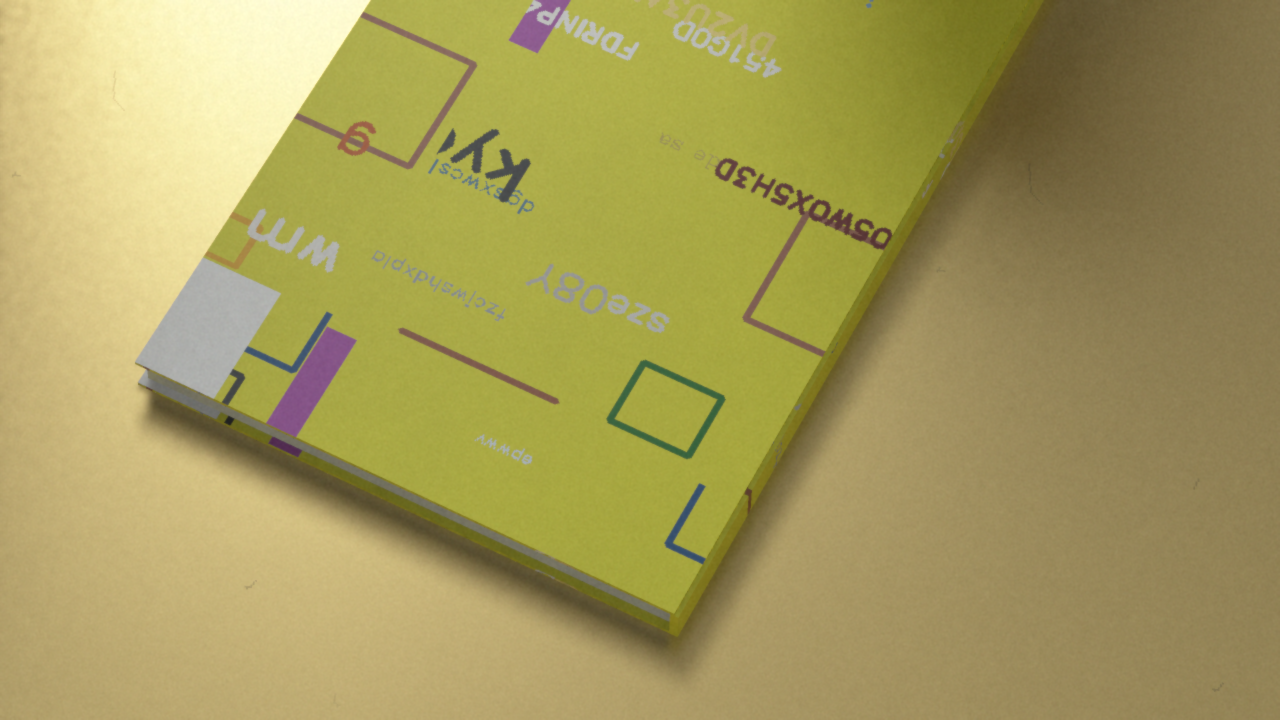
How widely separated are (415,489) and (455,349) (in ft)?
0.116

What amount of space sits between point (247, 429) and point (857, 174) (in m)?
0.146

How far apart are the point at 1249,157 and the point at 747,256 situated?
118mm

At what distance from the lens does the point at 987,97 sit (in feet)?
3.907

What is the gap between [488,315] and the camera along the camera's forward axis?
3.774 feet

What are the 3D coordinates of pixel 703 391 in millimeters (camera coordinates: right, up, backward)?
(14, -7, -1142)

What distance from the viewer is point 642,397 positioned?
1.141m

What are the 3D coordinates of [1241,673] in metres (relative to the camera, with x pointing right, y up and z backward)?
(0.127, -0.066, -1.121)

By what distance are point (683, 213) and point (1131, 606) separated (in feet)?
0.434

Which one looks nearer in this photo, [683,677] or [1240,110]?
[683,677]

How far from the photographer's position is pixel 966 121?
3.871 ft

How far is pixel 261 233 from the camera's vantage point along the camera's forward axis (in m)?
1.160

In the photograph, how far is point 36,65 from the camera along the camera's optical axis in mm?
1193

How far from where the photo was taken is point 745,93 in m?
1.179

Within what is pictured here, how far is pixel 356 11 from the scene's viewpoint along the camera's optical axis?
1201 mm

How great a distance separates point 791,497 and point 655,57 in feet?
0.362

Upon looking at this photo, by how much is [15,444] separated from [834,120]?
19.5 centimetres

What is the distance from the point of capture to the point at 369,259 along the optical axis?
1.157 metres

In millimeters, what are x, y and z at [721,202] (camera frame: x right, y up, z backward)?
(18, 35, -1165)
